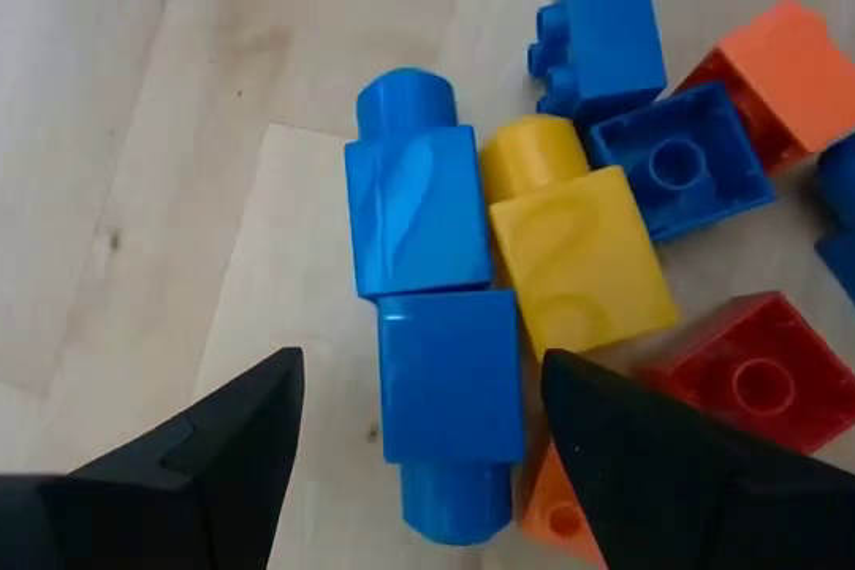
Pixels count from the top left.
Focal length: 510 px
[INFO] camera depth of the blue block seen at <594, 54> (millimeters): 119
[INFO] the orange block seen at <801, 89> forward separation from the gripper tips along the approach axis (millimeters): 25
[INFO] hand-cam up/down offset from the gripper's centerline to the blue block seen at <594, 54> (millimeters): 67 up
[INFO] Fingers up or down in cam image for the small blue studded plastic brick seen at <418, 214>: up
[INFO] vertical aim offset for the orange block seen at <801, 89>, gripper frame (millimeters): 59 up
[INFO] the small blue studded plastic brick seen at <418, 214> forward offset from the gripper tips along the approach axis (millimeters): 21
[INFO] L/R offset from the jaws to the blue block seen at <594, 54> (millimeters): 41 right
